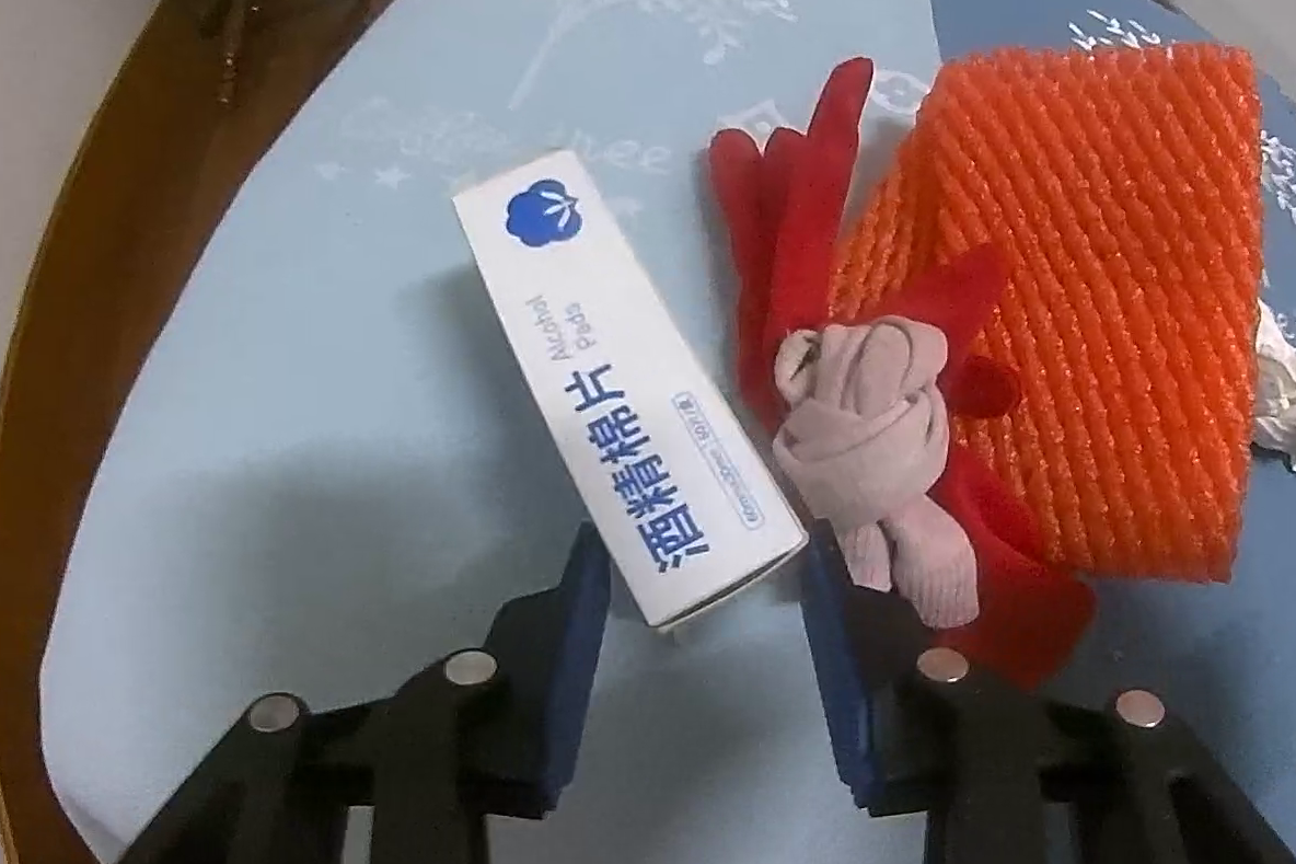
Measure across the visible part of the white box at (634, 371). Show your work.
Physical span ≈ 3.0 cm
Edges: (546, 421), (685, 343)
Span in pixels = sqrt((685 - 546)^2 + (421 - 343)^2) = 159 px
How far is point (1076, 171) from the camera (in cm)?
15.6
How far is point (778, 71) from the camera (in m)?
0.262
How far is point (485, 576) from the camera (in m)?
0.157
